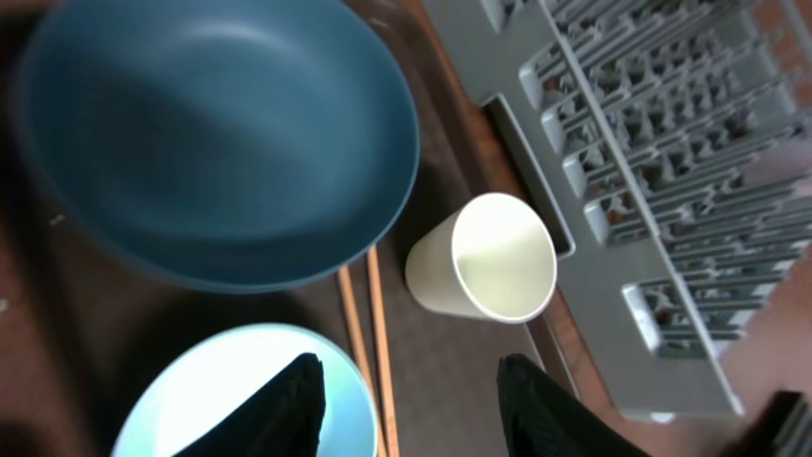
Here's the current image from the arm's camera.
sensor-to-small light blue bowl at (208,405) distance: 22.3 cm
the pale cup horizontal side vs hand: Right
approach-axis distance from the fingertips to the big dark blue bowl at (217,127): 19.1 cm
